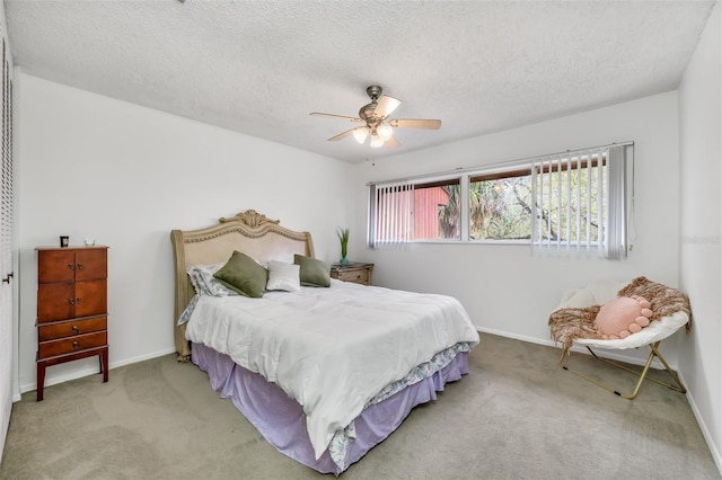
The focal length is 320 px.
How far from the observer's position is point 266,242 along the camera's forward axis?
4.02 meters

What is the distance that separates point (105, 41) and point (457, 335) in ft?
10.8

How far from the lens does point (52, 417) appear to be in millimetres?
2123

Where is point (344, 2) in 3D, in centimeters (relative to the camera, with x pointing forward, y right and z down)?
(175, -9, -130)

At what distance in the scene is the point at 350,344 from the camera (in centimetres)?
180

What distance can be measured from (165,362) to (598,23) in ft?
14.0

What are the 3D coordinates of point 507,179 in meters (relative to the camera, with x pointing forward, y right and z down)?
(4.00, 1.83, -0.76)

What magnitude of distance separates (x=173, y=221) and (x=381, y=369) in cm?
272

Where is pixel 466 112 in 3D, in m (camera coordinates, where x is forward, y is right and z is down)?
(3.25, 1.08, -1.31)

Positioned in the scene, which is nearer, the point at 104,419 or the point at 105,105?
the point at 104,419

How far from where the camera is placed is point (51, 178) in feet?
8.64

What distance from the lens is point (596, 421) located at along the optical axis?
6.86 feet

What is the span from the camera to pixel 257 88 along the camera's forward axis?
9.02 ft

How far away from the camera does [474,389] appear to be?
253cm

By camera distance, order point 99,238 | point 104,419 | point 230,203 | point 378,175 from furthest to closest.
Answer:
1. point 378,175
2. point 230,203
3. point 99,238
4. point 104,419

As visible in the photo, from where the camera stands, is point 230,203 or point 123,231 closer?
point 123,231

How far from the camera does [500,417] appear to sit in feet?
7.02

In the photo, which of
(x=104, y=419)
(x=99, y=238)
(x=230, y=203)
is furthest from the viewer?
(x=230, y=203)

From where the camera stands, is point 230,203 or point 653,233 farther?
point 230,203

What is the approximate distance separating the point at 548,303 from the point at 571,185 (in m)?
1.29

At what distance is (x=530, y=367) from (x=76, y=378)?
13.0 ft

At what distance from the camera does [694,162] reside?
2.31m

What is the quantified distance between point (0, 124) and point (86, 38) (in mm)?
807
